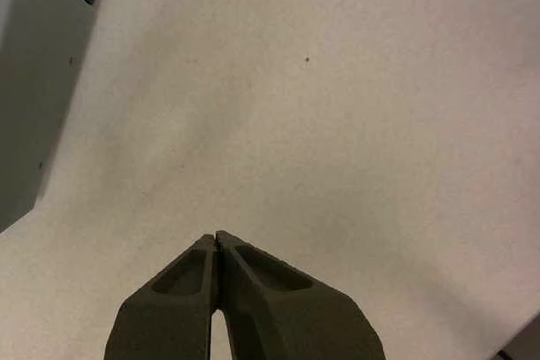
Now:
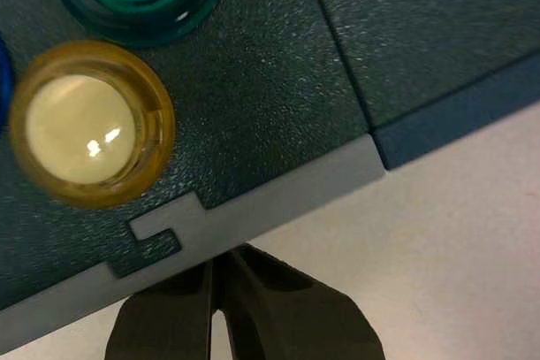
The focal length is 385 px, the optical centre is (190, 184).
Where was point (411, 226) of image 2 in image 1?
[100, 116]
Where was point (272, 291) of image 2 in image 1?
on the gripper
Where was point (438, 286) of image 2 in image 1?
[147, 163]
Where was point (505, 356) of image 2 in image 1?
[234, 214]
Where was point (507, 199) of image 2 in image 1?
[174, 69]
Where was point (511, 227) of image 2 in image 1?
[188, 94]
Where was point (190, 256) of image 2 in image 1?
moved
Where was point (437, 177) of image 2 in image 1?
[103, 65]
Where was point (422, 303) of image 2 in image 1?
[140, 183]
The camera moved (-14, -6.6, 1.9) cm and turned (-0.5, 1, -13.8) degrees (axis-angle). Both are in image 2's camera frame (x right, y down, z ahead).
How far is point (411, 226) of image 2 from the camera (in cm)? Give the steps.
In image 1: (100, 116)
Lens distortion: small
With the camera's turn undone = (100, 116) rotated by (0.5, -1, 13.8) degrees = (112, 92)
Shift in x = 112 - 411 = -299 px
Pixels from centre = 112 - 190 = -78 px
Depth = (focal length * move right - pixels from centre * move ahead) / shift = (385 * (-14) - (-78) * 1.9) / (-299) = (-5390 - (-148.2)) / (-299) = -5241.8 / (-299) = 17.5 cm
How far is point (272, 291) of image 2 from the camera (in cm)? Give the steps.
In image 1: it moves with the camera, so can't triangulate
Estimated depth: about 8.8 cm
